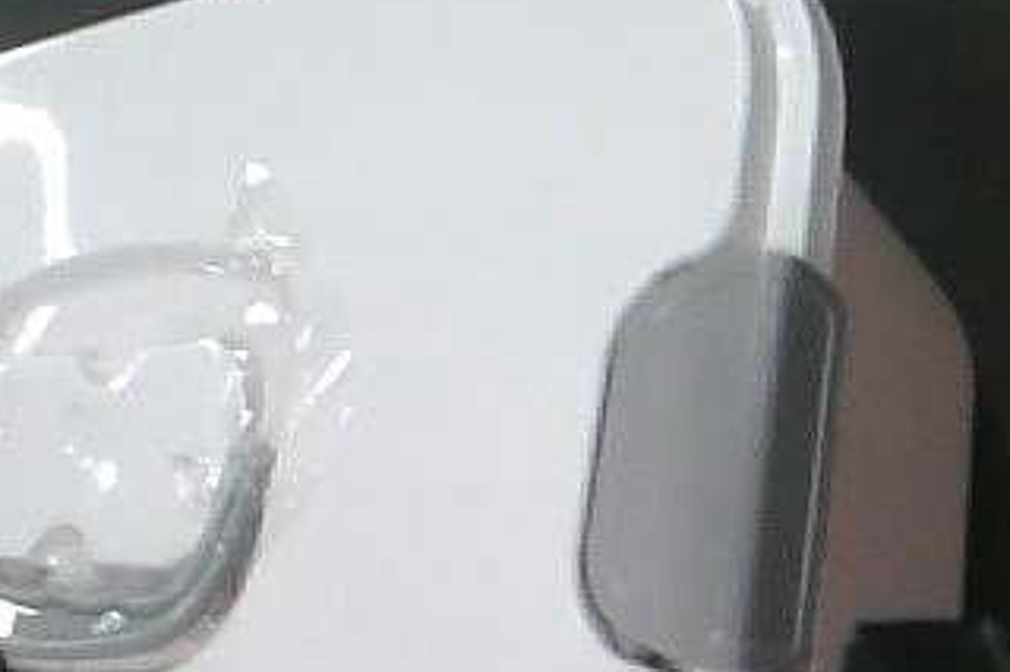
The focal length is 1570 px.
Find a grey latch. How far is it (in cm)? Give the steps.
Position in the image: (721, 389)
Opposite edges: (689, 664), (733, 250)
Size in pixels = sqrt((733 - 689)^2 + (664 - 250)^2) = 416 px
True size ≈ 6.9 cm
Distance from the camera = focal length * true size / size in pixels = 1570 * 6.9 / 416 = 26.0 cm
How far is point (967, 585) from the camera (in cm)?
37.1
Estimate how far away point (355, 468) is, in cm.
29.5
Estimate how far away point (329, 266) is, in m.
0.318
